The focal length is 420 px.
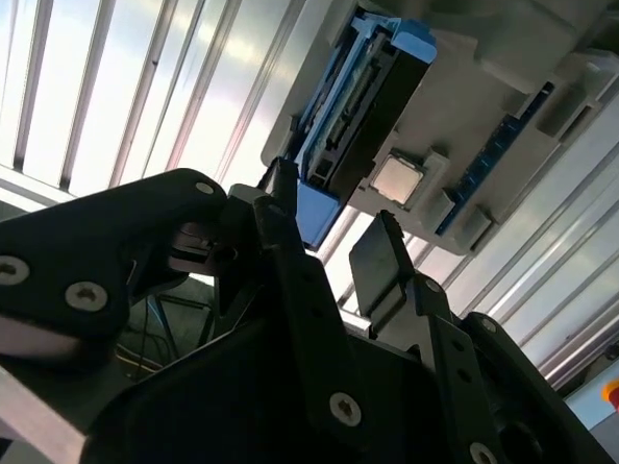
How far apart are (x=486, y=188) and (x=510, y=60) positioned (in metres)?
0.192

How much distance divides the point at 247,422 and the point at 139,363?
171.4 cm

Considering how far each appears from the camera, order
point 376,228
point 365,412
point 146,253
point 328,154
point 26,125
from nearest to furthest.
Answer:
point 365,412, point 146,253, point 376,228, point 328,154, point 26,125

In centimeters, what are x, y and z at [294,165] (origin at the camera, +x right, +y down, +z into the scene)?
(-0.5, -2.4, 15.0)

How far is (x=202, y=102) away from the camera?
12.76 inches

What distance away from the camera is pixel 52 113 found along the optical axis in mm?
328

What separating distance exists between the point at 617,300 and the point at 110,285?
49.1cm

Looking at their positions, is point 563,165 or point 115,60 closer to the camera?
point 115,60

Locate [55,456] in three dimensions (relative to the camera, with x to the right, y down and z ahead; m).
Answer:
(-0.038, 0.033, 0.060)

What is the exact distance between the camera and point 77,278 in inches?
2.62

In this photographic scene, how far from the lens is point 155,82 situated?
31.7 centimetres

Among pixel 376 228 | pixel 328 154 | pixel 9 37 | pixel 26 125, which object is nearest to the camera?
pixel 376 228

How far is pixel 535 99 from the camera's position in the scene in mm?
292

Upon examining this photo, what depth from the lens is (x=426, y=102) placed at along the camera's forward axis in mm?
314

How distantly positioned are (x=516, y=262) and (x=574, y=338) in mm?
129

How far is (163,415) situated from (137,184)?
5.6 cm

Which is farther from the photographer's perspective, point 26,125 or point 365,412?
point 26,125

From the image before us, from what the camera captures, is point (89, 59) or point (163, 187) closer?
point (163, 187)

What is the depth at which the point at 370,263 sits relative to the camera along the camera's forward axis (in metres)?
0.140

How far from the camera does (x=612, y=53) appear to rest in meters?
0.263

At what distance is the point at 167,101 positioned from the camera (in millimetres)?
324

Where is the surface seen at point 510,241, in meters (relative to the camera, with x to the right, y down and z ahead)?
(0.186, 0.009, 0.384)

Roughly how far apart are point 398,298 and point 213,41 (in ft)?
0.857
